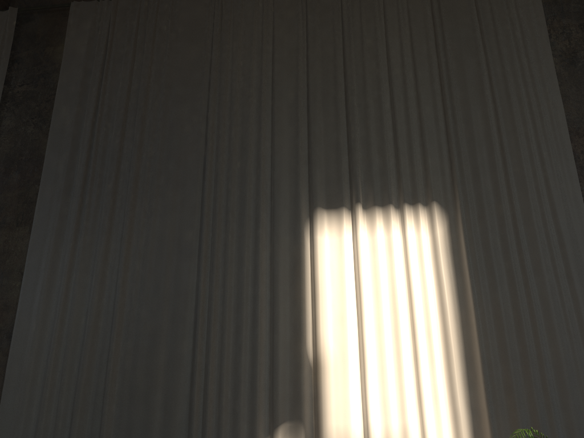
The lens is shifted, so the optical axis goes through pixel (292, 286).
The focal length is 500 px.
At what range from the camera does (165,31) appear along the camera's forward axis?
27.1ft

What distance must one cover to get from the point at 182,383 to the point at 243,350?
88cm

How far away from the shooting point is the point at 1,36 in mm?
8626

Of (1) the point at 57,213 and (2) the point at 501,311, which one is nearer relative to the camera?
(2) the point at 501,311

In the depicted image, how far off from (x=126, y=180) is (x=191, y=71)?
2.08 metres

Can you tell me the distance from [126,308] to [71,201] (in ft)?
6.63

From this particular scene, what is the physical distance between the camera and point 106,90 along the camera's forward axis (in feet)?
26.3

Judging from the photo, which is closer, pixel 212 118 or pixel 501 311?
pixel 501 311

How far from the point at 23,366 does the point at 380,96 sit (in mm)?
6292

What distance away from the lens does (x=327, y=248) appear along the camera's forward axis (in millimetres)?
6780

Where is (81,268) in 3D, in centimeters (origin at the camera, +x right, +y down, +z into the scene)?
(-295, -25, 704)

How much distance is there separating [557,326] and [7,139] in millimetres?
8588

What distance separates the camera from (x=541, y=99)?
280 inches

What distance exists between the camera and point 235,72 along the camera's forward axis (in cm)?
783

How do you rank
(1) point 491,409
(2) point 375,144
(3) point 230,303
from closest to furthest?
(1) point 491,409, (3) point 230,303, (2) point 375,144

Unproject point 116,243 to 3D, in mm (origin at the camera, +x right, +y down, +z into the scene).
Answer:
(-2515, -622, 7163)

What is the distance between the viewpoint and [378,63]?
760 centimetres

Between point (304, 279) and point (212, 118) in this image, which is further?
point (212, 118)

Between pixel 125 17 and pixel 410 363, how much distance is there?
24.0 ft

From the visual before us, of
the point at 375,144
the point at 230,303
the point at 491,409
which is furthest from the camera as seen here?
the point at 375,144

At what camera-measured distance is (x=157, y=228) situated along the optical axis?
7.14 m

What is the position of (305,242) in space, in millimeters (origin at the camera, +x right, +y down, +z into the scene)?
(191, -612, 6868)

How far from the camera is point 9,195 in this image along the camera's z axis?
306 inches
